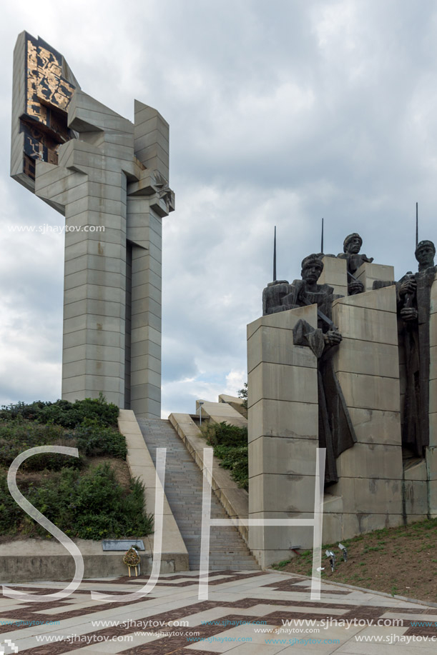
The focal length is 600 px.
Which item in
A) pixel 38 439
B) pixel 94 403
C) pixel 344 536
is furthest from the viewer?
pixel 94 403

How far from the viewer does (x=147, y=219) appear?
32.8 meters

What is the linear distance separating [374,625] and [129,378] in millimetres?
25426

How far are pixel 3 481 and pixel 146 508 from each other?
11.3 feet

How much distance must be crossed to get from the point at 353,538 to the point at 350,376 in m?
3.83

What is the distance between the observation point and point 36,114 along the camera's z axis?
112 feet

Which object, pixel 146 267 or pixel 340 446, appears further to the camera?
pixel 146 267

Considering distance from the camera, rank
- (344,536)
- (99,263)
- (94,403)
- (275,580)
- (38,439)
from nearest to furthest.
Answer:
1. (275,580)
2. (344,536)
3. (38,439)
4. (94,403)
5. (99,263)

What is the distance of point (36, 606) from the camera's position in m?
8.84

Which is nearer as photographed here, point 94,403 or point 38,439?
point 38,439

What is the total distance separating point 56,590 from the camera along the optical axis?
10641mm

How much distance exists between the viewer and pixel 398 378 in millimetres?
15672

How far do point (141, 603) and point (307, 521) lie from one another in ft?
18.9

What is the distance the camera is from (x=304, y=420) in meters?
14.5

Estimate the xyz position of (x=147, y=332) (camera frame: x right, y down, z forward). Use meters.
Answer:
(-3.73, 0.26, 31.80)

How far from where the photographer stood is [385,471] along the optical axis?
14695mm

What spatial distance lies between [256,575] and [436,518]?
463cm

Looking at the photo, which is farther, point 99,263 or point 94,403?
point 99,263

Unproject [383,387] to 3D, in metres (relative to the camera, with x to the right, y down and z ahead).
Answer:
(4.20, 1.53, 15.41)

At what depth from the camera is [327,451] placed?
47.6ft

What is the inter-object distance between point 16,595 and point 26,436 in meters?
7.64

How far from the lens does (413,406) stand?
51.9 feet

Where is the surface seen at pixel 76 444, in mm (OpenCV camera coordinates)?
(-4024, 3333, 17141)
